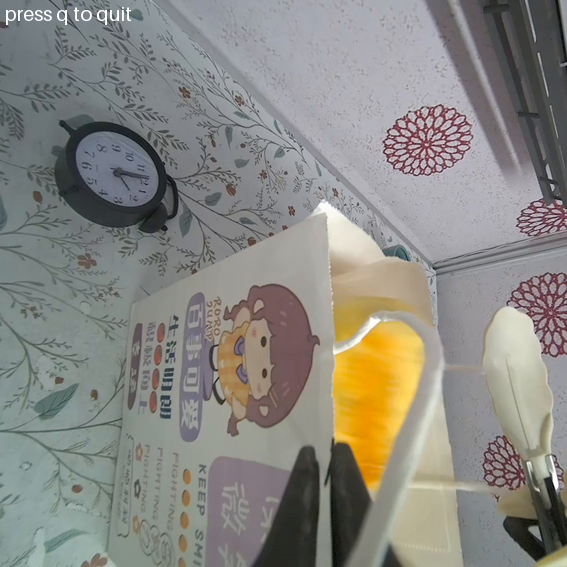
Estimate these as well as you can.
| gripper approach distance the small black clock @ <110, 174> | 0.260 meters |
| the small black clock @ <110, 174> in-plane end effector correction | left: 0.208 meters, then up: 0.037 meters |
